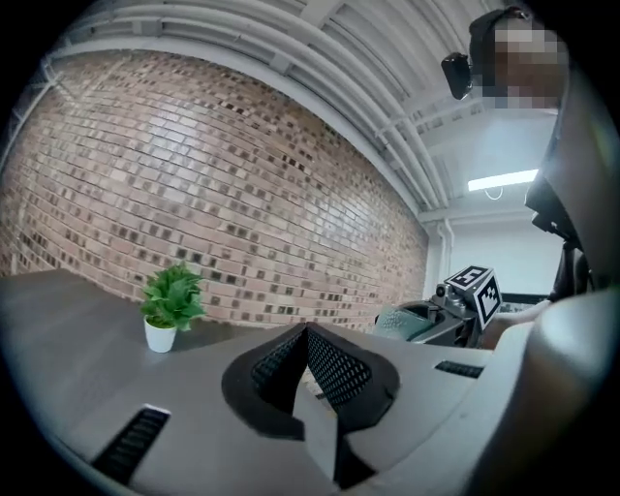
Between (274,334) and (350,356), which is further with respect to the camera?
(274,334)

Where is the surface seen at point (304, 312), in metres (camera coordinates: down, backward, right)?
(0.423, -0.898, -0.031)

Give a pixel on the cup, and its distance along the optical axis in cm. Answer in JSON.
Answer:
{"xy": [403, 322], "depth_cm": 16.3}

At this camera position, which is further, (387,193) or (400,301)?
(400,301)

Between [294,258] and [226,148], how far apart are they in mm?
736

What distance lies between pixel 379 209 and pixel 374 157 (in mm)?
622

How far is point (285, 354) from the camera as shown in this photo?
0.07m

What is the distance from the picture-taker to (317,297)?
3.129 ft

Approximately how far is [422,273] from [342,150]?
256.7 cm

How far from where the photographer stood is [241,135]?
26.77 inches

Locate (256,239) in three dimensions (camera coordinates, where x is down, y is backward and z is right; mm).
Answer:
(-38, -742, -279)

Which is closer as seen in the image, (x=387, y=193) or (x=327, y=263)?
(x=327, y=263)

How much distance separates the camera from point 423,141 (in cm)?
119.3

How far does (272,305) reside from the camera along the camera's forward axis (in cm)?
78.3

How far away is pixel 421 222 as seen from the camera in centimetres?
216.4

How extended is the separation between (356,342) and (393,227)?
5.951 feet

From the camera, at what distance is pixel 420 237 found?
222.4cm

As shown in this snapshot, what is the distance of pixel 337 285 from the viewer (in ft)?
3.48
